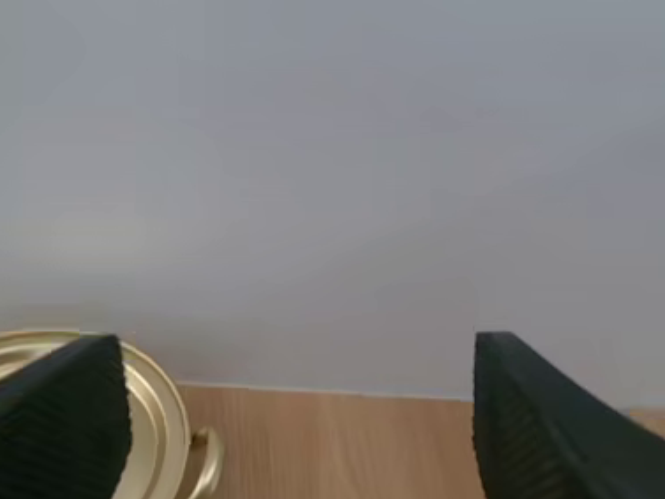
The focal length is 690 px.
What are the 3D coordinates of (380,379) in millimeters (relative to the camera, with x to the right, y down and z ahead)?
(37, 97, 525)

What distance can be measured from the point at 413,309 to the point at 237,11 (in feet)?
0.780

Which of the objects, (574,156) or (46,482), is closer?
(46,482)

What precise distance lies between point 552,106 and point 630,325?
206 millimetres

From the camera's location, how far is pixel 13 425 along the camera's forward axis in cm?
8.8

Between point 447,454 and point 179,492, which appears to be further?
point 447,454

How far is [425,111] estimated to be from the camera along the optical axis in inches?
15.10

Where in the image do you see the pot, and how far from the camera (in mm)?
[159, 438], 396 mm

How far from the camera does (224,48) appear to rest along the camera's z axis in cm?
35.4

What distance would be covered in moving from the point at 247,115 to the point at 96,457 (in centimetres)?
29.0

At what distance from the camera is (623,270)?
0.469m

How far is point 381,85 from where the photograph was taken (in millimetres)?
372

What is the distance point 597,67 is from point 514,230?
0.387 ft

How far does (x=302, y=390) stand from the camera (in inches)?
20.87

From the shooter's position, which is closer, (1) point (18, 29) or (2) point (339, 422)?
(1) point (18, 29)

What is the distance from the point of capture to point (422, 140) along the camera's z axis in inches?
15.55

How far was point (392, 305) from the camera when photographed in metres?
0.478

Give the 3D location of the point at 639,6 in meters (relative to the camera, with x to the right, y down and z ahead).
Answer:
(0.165, -0.131, 0.348)
